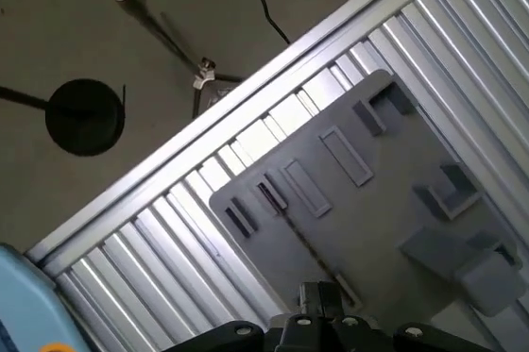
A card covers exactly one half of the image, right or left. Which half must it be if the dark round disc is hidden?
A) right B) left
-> B)
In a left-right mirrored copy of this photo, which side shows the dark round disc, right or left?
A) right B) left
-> A)
